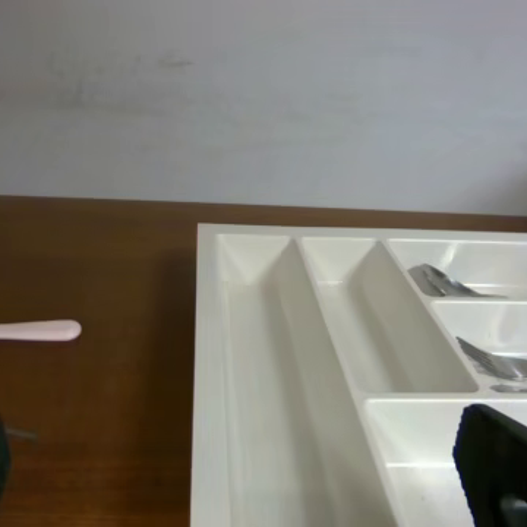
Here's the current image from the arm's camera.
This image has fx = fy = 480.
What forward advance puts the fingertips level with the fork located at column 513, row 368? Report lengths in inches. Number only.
8.9
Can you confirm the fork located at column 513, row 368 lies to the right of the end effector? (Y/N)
Y
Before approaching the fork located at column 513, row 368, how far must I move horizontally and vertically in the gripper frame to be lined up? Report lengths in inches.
right: 8.6, then down: 6.4
